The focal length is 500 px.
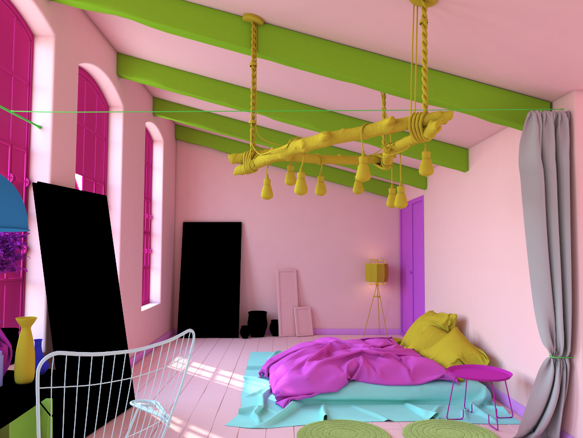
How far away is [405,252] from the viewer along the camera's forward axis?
32.0 ft

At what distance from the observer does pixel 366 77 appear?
443 cm

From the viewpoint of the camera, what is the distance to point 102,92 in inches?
254

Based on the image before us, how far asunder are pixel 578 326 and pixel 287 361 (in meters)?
3.21

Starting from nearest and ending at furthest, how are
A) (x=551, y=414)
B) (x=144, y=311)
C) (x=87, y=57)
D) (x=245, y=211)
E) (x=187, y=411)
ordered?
(x=551, y=414), (x=187, y=411), (x=87, y=57), (x=144, y=311), (x=245, y=211)

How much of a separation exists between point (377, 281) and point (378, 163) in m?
5.10

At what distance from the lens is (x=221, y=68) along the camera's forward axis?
5.94m

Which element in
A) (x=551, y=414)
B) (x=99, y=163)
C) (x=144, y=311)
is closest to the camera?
(x=551, y=414)

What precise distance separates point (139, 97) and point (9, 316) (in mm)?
4097

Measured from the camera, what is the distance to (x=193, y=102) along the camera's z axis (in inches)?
312

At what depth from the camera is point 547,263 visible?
4114 millimetres

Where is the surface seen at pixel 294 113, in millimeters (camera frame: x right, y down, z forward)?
(40, -1412, 6429)

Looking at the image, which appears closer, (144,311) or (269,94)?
(269,94)

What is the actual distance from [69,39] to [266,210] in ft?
18.3

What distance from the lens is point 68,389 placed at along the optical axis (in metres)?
4.23

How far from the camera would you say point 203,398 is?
18.1 ft

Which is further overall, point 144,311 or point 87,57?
point 144,311

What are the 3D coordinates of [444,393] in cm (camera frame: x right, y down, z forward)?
(163, 179, 537)

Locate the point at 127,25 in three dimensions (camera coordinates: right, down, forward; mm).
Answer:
(-1748, -2127, 5393)

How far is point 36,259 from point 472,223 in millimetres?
4892

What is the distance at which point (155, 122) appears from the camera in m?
8.43

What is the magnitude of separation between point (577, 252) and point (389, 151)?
1.75 metres

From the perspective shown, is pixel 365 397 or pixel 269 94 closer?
pixel 365 397
